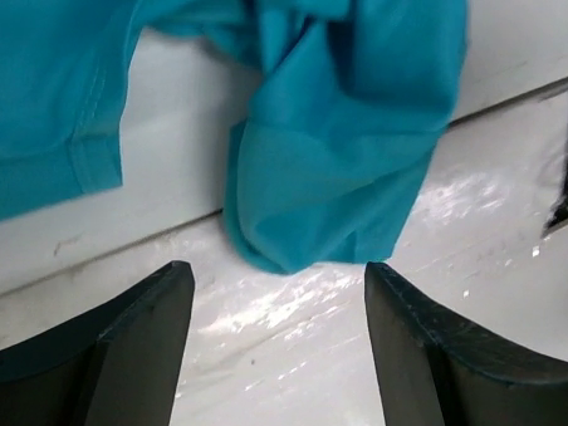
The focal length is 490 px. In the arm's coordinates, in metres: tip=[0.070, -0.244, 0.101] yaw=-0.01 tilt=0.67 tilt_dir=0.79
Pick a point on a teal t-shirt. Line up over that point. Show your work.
Teal t-shirt: at (21, 8)
Going straight down, the gripper lands at: (184, 178)
Offset right in the picture: about -0.052 m
Offset up in the picture: about 0.073 m
Picture right, in the arm's axes = (cos(yaw), sin(yaw)) = (cos(-0.01), sin(-0.01)) = (1.000, -0.010)
Picture up, in the arm's axes = (-sin(yaw), cos(yaw)) = (0.010, 1.000)
Move = offset right * picture right + offset up * picture up = -0.052 * (1.000, -0.010) + 0.073 * (0.010, 1.000) = (-0.051, 0.074) m
Goal = tip + move = (0.070, -0.244) + (-0.051, 0.074) = (0.019, -0.170) m
Distance to move = sqrt((-0.051)^2 + 0.074^2) = 0.090 m
Lined up before moving (within 0.02 m)? 0.090 >= 0.02, so no
